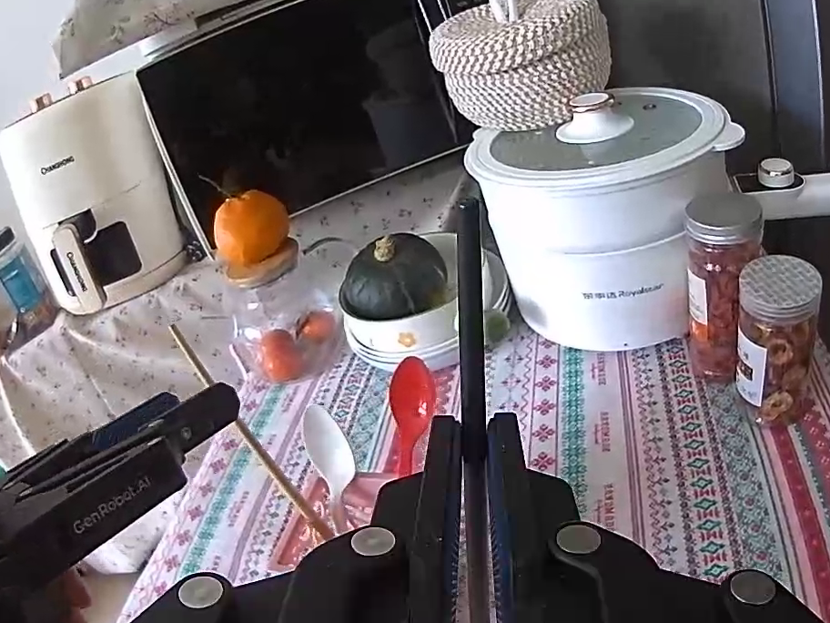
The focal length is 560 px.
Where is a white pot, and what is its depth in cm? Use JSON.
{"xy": [587, 200], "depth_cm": 38.8}
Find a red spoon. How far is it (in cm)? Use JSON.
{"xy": [409, 393], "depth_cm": 28.9}
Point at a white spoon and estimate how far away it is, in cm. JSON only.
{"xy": [324, 438], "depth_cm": 30.4}
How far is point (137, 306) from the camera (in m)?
0.647
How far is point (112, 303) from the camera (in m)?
0.640
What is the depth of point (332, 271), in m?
0.590
